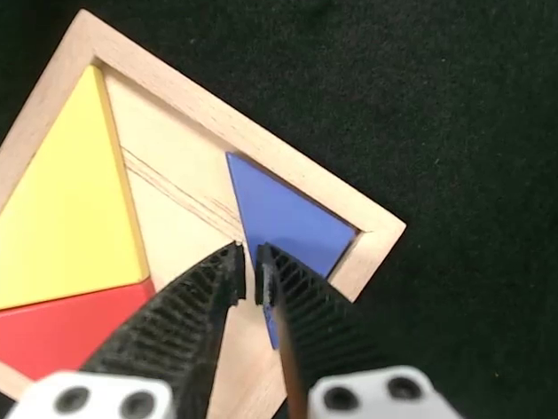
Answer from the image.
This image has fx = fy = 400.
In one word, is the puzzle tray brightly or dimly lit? Brightly
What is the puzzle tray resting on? A dark, cloth-like surface
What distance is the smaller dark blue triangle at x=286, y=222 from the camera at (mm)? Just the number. 133
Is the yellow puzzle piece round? No, the yellow piece has straight edges and pointed corners.
